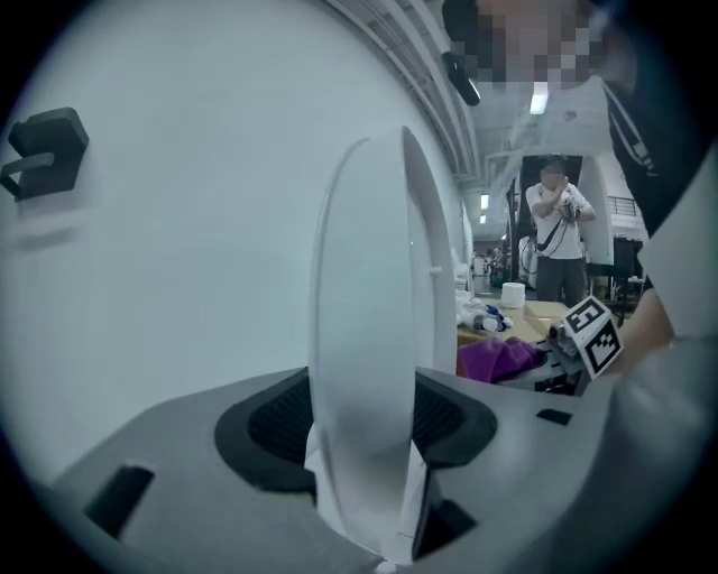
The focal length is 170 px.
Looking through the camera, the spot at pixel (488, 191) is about 301 cm away.
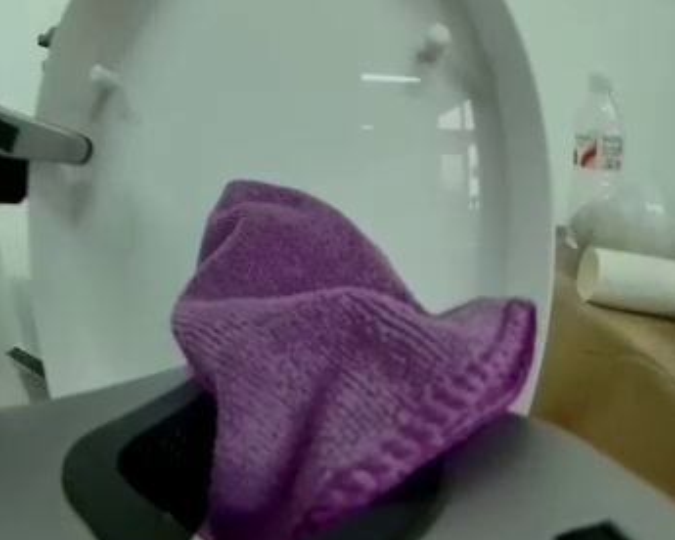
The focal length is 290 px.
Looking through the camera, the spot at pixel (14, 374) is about 53 cm away.
